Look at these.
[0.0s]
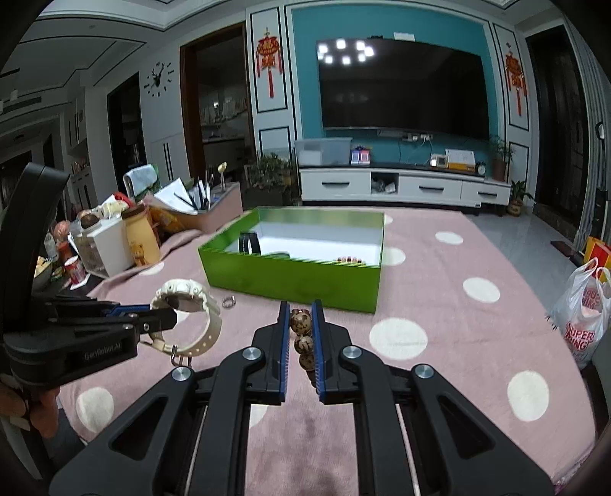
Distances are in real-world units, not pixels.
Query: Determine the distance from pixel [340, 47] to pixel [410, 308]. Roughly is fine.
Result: 234 cm
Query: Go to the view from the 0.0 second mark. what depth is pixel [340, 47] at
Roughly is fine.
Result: 157 cm
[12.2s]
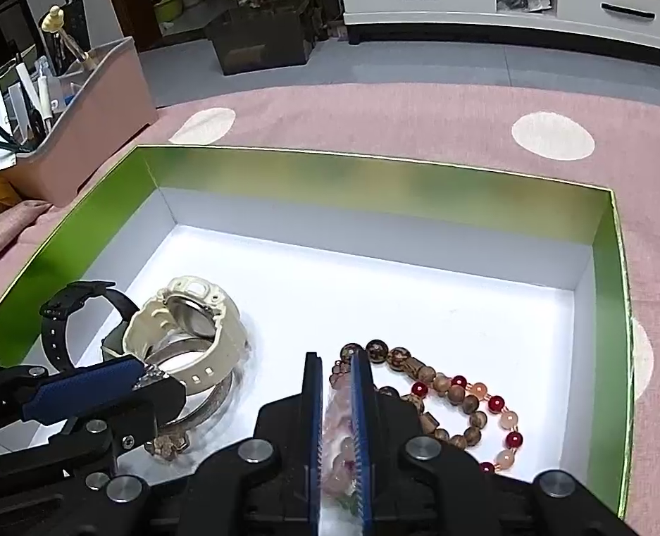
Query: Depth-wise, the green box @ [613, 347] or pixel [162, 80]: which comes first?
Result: The green box @ [613, 347]
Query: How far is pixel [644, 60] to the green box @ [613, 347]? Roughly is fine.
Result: 185 cm
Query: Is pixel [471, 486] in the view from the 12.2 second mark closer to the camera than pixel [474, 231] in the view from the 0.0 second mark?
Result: Yes
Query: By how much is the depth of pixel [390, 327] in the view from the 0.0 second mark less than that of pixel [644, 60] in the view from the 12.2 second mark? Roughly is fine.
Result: 100 cm
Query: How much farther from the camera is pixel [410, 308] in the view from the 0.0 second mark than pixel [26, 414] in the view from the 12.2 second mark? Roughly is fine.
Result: 17 cm
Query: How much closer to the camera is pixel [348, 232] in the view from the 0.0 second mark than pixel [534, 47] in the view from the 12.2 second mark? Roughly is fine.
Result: 96 cm
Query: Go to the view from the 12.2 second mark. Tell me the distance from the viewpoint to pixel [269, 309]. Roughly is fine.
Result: 24 cm
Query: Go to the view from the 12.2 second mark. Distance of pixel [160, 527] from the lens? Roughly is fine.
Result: 6 cm
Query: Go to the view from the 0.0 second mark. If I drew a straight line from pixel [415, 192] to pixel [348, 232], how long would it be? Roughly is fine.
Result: 165 cm
